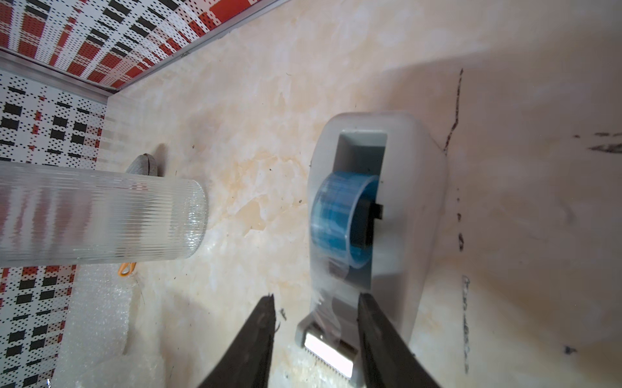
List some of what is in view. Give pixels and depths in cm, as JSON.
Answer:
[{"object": "tape dispenser", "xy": [404, 201], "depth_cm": 8.5}]

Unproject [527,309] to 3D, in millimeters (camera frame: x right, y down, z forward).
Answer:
(95, 49, 96)

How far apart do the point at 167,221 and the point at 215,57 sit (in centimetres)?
19.9

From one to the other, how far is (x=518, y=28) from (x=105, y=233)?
1.016 ft

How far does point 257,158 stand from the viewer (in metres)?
0.21

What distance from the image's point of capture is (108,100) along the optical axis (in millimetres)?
551

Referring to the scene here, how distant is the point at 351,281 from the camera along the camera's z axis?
10.7 cm

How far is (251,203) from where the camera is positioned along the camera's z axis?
205mm

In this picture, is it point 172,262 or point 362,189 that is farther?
point 172,262

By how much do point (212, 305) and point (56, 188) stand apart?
5.98 inches

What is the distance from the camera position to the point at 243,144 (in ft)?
0.73

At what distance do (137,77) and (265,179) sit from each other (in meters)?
0.54

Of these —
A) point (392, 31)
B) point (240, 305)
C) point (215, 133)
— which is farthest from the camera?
point (215, 133)

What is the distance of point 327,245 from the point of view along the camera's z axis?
9.3 cm

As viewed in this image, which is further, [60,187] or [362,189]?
[60,187]

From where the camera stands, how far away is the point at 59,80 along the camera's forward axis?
0.52 m

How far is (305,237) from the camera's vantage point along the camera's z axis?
16.6 cm

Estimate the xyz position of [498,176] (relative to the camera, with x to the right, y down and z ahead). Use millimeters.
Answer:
(91, -6, 107)
